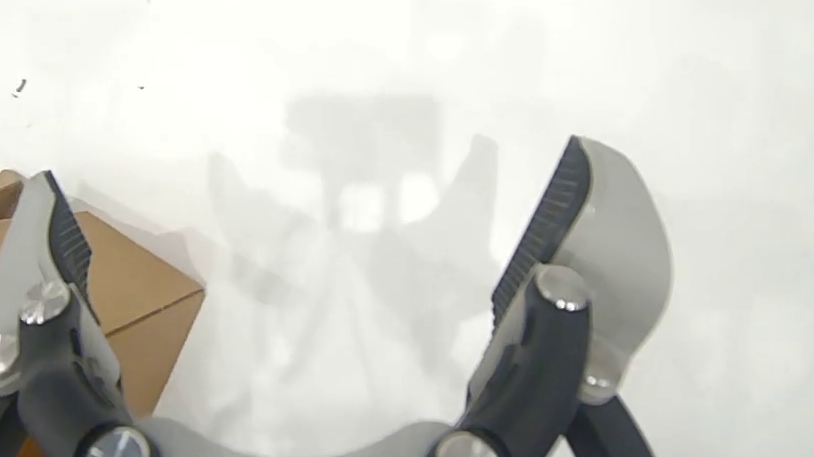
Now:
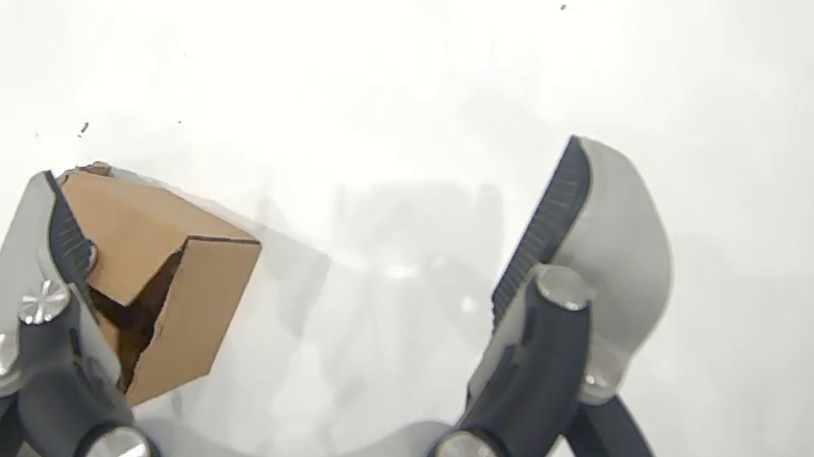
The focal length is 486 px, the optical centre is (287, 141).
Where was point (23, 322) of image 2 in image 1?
on the gripper
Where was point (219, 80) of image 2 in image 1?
[194, 35]
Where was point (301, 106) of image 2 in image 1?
[299, 78]
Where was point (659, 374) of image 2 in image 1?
[706, 435]
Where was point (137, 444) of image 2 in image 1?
on the gripper
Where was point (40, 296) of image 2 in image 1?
on the gripper
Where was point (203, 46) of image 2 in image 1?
out of view
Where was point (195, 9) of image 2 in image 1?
out of view
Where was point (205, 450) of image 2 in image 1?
on the gripper
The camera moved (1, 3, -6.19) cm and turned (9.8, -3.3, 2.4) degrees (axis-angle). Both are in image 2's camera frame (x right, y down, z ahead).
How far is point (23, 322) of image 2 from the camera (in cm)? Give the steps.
Match in image 1: it moves with the camera, so can't triangulate
Depth ≈ 8.0 cm
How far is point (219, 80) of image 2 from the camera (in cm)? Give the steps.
Match in image 1: (194, 35)
Lens distortion: small
Corrected for the turn = (194, 35) rotated by (-9.8, 3.3, -2.4) degrees = (222, 124)
Parallax in y = 124 - 80 = 44 px
Pixels from centre = 124 - 141 = -17 px
Depth = (focal length × move down - pixels from centre × move ahead) / parallax = (486 × 3 - (-17) × (-6.19)) / 44 = (1458 - 105.23) / 44 = 1352.77 / 44 = 30.7 cm
